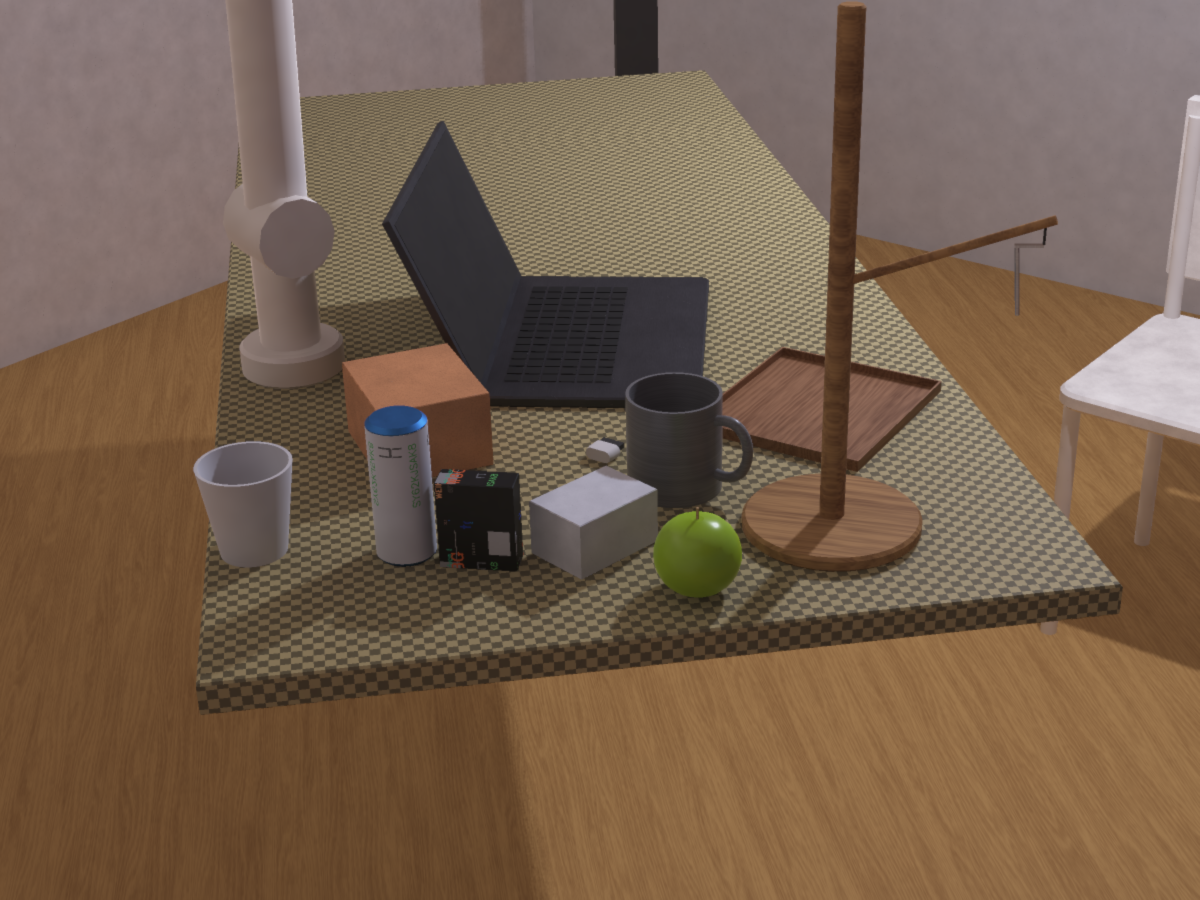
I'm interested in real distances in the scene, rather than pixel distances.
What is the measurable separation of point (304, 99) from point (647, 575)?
1.592 metres

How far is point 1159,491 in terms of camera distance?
3505 millimetres

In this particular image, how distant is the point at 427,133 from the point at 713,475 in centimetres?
122.4

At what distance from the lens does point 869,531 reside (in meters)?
1.549

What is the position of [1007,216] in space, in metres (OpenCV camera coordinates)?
(1.038, -0.595, 4.520)

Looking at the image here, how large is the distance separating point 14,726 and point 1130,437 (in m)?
2.275

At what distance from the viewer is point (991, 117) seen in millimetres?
4445

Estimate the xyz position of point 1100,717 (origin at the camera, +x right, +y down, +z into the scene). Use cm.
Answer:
(80.2, 42.9, 284.3)

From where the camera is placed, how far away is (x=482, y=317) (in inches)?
75.33

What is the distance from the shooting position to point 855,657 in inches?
118.60

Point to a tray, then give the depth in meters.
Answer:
[796, 406], 1.801 meters

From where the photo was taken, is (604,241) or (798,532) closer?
(798,532)

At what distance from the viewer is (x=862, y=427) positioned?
5.757 ft

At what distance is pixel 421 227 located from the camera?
1.826m

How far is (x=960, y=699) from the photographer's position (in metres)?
2.897

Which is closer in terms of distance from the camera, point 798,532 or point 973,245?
point 973,245

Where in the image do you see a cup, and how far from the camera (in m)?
(250, 507), 1.512 m

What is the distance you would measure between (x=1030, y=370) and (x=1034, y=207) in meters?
0.623

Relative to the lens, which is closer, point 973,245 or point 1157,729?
point 973,245
